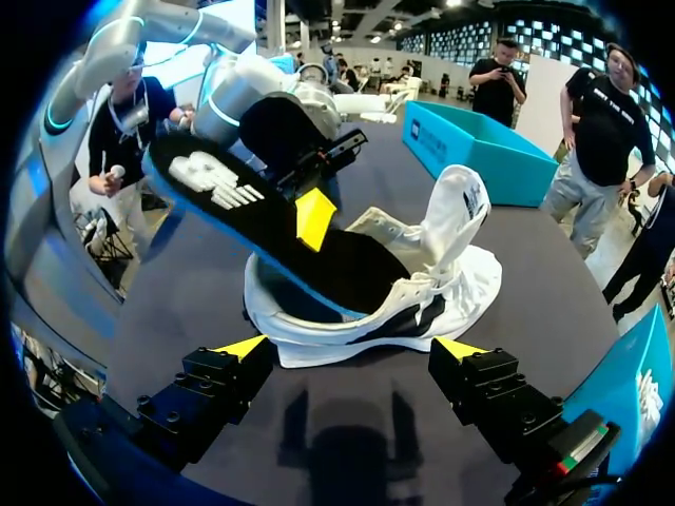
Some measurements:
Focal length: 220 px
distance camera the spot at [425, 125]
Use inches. 17.8 in.
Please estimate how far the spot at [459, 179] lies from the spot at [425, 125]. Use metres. 0.409 m.
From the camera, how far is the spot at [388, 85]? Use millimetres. 2256 mm.
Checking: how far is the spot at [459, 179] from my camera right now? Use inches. 6.1 in.
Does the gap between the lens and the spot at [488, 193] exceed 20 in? No.
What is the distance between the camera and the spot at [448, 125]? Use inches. 14.0 in.
